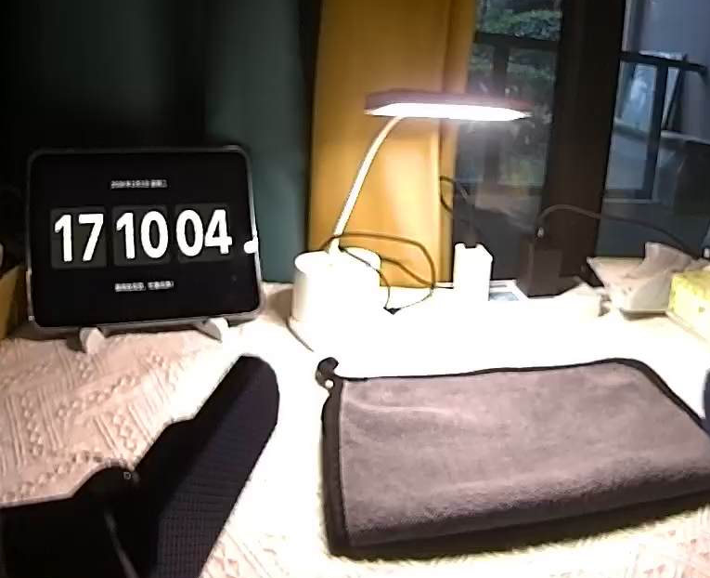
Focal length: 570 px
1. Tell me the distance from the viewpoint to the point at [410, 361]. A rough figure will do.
54 centimetres.
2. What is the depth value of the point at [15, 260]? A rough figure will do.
52 centimetres.
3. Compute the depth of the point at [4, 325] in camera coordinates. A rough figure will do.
50 centimetres.
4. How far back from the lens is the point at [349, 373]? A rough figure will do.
52 centimetres.
